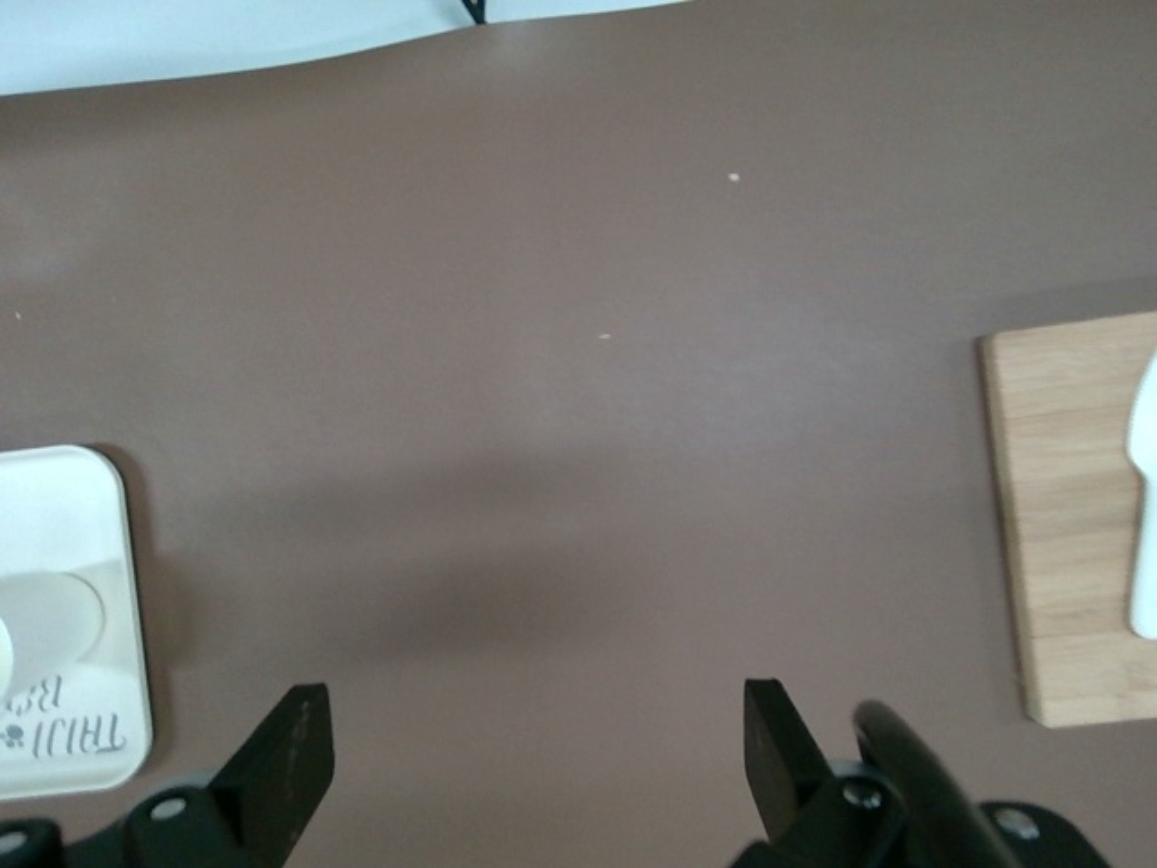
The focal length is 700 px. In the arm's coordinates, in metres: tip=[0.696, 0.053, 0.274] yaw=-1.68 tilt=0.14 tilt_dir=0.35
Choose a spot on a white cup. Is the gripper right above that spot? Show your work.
White cup: at (49, 610)
Where the gripper would land: (589, 535)
Gap right in the picture: about -0.314 m
Gap up in the picture: about -0.035 m
Picture right, in the arm's axes = (cos(yaw), sin(yaw)) = (cos(-1.68), sin(-1.68)) = (-0.109, -0.994)
Picture up, in the arm's axes = (-sin(yaw), cos(yaw)) = (0.994, -0.109)
Move = gap right * picture right + gap up * picture up = -0.314 * (-0.109, -0.994) + (-0.035) * (0.994, -0.109) = (-0.001, 0.316) m
New position = tip + move = (0.696, 0.053) + (-0.001, 0.316) = (0.695, 0.369) m
Length of the move = sqrt((-0.001)^2 + 0.316^2) = 0.316 m
Lined up (within 0.02 m)? 0.316 >= 0.02, so no
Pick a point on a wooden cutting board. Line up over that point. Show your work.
Wooden cutting board: at (1062, 384)
Where the gripper would land: (589, 535)
Gap right in the picture: about 0.282 m
Gap up in the picture: about 0.089 m
Picture right, in the arm's axes = (cos(yaw), sin(yaw)) = (cos(-1.68), sin(-1.68)) = (-0.109, -0.994)
Picture up, in the arm's axes = (-sin(yaw), cos(yaw)) = (0.994, -0.109)
Move = gap right * picture right + gap up * picture up = 0.282 * (-0.109, -0.994) + 0.089 * (0.994, -0.109) = (0.058, -0.290) m
New position = tip + move = (0.696, 0.053) + (0.058, -0.290) = (0.754, -0.237) m
Length of the move = sqrt(0.058^2 + (-0.290)^2) = 0.296 m
Lined up before the move (within 0.02 m)? 0.296 >= 0.02, so no
